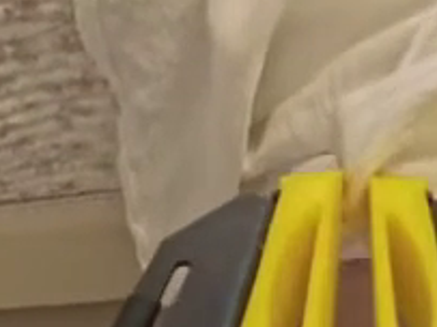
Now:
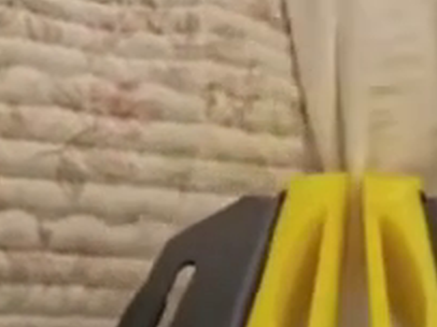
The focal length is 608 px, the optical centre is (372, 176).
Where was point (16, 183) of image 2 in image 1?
out of view
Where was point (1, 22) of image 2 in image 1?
out of view
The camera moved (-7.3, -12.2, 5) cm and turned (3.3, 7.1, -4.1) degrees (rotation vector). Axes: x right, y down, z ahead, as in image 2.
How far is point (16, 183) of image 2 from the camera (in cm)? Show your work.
In image 1: out of view, so can't triangulate
Depth: about 15.1 cm
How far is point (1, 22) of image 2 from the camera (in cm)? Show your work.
In image 1: out of view, so can't triangulate
Depth: about 15.6 cm
